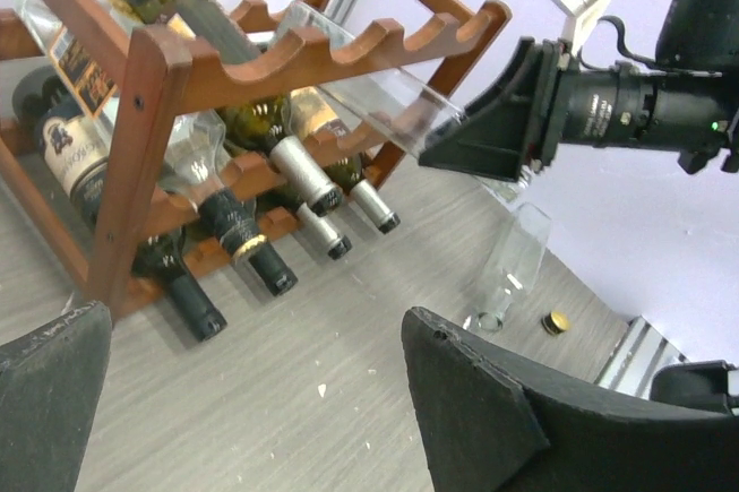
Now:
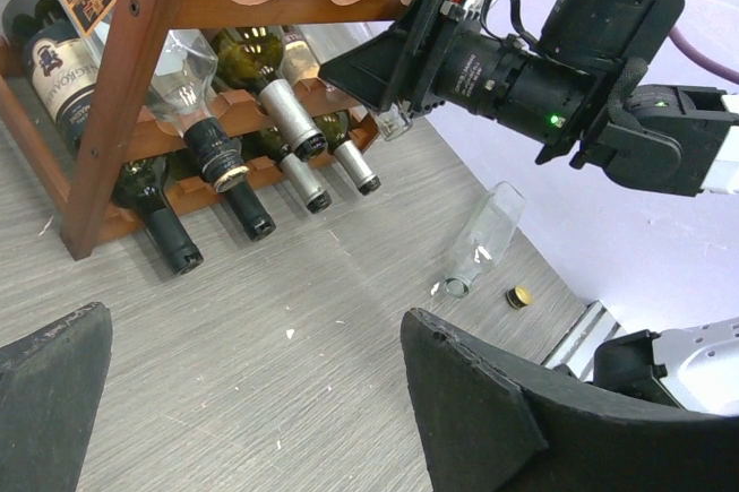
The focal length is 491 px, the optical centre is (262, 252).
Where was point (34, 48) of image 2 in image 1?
[44, 127]
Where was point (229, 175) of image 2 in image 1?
[247, 247]
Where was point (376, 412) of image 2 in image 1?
[419, 466]
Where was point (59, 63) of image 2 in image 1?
[69, 141]
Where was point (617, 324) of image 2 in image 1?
[664, 340]
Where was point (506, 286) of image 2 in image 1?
[541, 312]
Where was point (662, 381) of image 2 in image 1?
[734, 410]
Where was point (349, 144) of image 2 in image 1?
[364, 183]
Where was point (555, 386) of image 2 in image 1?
on the gripper
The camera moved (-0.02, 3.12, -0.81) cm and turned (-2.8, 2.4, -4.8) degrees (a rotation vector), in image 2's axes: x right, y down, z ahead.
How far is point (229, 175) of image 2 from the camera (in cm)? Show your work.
Match in image 1: (247, 247)
Lens distortion: small
Without the rotation = (247, 247) rotated by (2.8, -2.4, 4.8) degrees = (228, 221)
Parallax in y = 221 - 175 = 46 px
Pixels from centre = 221 - 252 = -31 px
Depth = (focal length * move down - pixels from centre * move ahead) / parallax = (491 * 3.12 - (-31) * (-0.81)) / 46 = (1531.92 - 25.11) / 46 = 1506.81 / 46 = 32.8 cm
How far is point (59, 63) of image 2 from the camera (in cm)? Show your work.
Match in image 1: (69, 141)
Lens distortion: small
Without the rotation = (69, 141) rotated by (2.8, -2.4, 4.8) degrees = (53, 96)
Parallax in y = 96 - 63 = 33 px
Pixels from centre = 96 - 252 = -156 px
Depth = (focal length * move down - pixels from centre * move ahead) / parallax = (491 * 3.12 - (-156) * (-0.81)) / 33 = (1531.92 - 126.36) / 33 = 1405.56 / 33 = 42.6 cm
